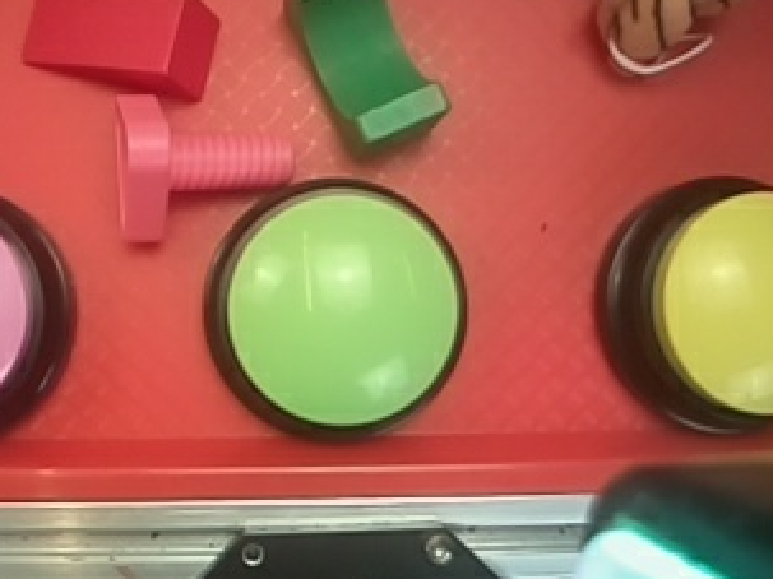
If x-coordinates increased from the right edge toward the left edge, would the green button seen at (335,304) have a lower x-coordinate than the pink bolt seen at (184,164)?
Answer:
yes
With a barrier placed midway between the pink bolt seen at (184,164) and the green button seen at (335,304), which side of it in the image, left or right, would the arm reach to grab the green button seen at (335,304)?
Answer:
right
After a quarter turn to the left, which edge would the red tray seen at (519,212) be closer to, the top or bottom?
Answer:
top
If the screen darkens row by row starting at the bottom, which of the small dark green arch block seen at (368,47) or the pink bolt seen at (184,164) goes dark first?
Answer:
the pink bolt
If the red tray seen at (519,212) were knocked straight sideways toward the closer of the photo's left and right edges, which edge would it head for, right or left?
Answer:
right
